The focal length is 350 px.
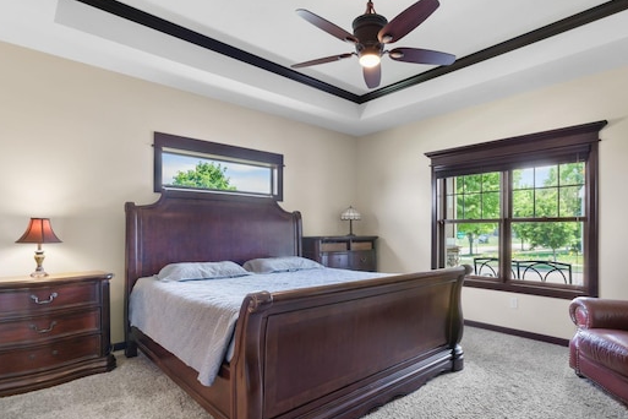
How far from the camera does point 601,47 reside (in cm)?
294

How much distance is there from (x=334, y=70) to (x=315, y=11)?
1.10 m

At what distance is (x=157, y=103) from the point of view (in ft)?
13.1

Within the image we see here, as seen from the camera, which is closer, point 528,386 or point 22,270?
point 528,386

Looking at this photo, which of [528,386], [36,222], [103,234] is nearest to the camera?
[528,386]

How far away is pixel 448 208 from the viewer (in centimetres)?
474

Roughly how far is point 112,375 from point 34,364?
535 millimetres

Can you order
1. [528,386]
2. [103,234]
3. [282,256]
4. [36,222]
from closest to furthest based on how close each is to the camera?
[528,386] < [36,222] < [103,234] < [282,256]

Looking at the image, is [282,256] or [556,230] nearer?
[556,230]

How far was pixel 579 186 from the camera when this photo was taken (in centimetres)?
358

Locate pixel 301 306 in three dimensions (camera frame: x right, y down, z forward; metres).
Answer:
(-0.06, 0.53, 1.90)

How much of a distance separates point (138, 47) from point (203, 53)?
1.97 feet

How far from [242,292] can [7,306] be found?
174 cm

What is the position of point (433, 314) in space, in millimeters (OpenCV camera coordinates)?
(999, 870, 2805)

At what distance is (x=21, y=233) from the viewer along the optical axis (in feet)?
10.6

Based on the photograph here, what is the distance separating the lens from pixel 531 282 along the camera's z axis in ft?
12.7

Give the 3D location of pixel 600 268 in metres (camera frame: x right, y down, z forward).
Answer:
(2.89, 0.60, 3.31)

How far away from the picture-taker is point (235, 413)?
170 cm

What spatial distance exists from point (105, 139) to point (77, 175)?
45 centimetres

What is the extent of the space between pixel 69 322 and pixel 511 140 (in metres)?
4.72

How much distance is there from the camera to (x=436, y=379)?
275cm

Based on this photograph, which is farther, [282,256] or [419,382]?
[282,256]

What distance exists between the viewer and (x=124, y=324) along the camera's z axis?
11.8 ft
